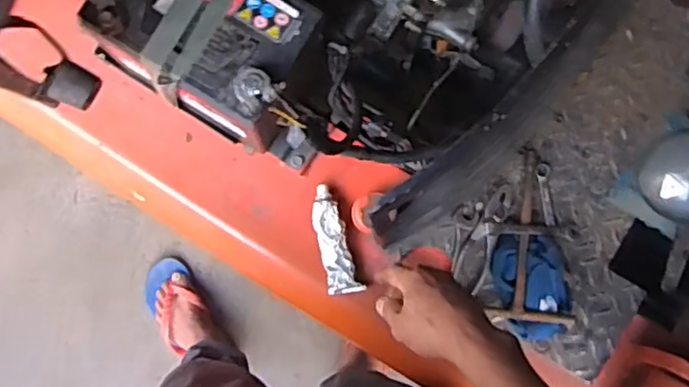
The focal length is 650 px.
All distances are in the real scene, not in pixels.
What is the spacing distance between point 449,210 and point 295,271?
20.1 cm

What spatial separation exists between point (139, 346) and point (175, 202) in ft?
2.085

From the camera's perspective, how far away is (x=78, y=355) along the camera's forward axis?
4.316 feet

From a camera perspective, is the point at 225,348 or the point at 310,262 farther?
the point at 225,348

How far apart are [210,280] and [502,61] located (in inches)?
29.81

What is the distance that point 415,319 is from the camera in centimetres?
58.2

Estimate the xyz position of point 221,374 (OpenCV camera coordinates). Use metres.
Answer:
(-0.163, 0.240, 0.865)

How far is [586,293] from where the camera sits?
2.523 ft

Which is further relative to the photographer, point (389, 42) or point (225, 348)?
point (225, 348)

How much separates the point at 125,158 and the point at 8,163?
66.7 centimetres

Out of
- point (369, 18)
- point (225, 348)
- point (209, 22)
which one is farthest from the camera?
point (225, 348)

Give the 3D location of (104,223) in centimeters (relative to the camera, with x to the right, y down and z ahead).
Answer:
(-49.0, 6.1, 133.2)

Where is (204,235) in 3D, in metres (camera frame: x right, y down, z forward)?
(-0.172, 0.052, 0.802)

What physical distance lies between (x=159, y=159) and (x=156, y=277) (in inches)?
23.57

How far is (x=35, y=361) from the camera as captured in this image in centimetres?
130.5

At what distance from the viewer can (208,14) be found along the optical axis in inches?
22.54

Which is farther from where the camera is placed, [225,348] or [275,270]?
[225,348]

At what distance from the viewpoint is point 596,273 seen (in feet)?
2.529

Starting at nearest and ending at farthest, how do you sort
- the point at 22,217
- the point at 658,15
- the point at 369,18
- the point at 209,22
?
the point at 209,22
the point at 369,18
the point at 658,15
the point at 22,217

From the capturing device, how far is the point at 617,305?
0.756 meters

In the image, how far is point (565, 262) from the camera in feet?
2.525

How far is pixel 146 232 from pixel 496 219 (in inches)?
31.93

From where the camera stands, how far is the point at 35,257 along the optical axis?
1318mm
